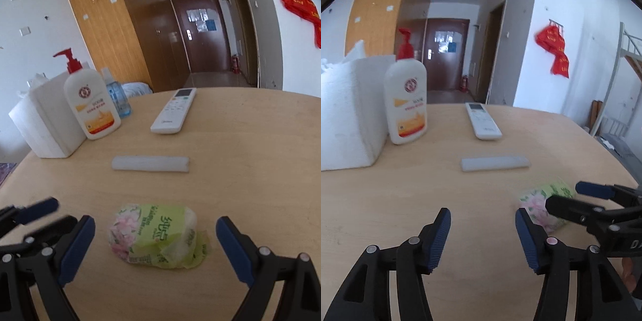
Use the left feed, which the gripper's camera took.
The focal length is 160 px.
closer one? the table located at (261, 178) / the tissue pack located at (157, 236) The tissue pack, it seems.
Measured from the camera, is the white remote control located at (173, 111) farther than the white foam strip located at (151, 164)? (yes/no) Yes.
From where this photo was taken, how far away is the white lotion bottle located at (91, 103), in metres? It's about 0.272 m away.
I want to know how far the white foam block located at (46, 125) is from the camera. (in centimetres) It's roughly 24.5 cm from the lens.
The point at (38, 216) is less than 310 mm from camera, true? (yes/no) Yes.
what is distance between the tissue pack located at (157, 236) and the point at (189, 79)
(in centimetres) Roughly 350.9 cm in a straight line.
